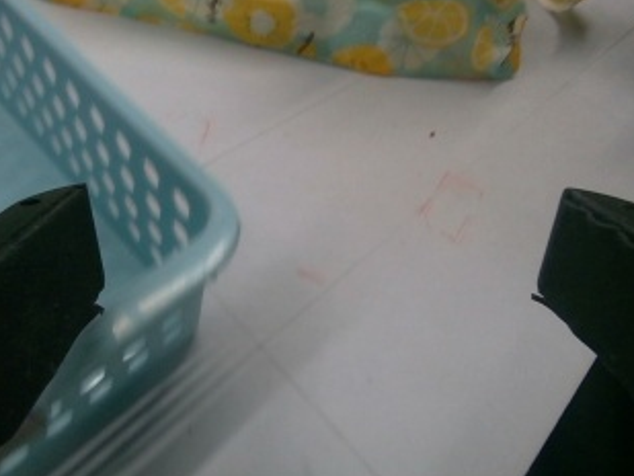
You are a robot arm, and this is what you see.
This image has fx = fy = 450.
more distant of the basket at pixel (165, 232) / point (9, 374) = the basket at pixel (165, 232)
point (144, 136) depth from viewpoint = 13 cm
point (308, 138) distance to camera = 26 cm
camera depth of point (454, 95) = 30 cm
point (368, 148) depth = 26 cm
point (468, 62) depth = 31 cm
sensor-to-point (154, 169) distance = 13 cm
